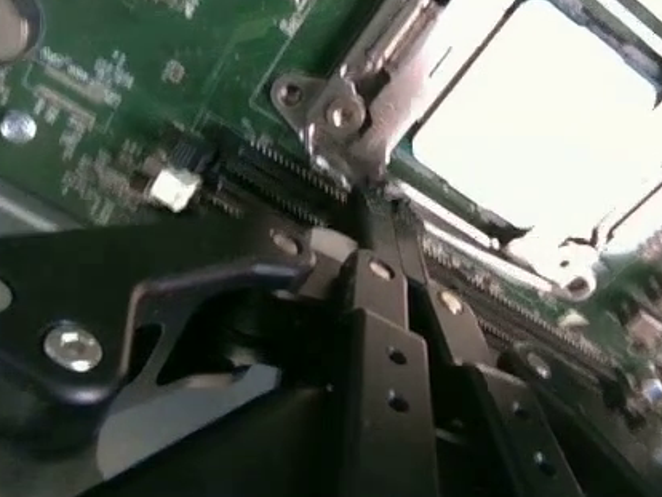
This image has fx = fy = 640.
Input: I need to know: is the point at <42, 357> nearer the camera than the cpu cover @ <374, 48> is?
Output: Yes.
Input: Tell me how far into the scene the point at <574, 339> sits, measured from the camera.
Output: 18.6 cm.
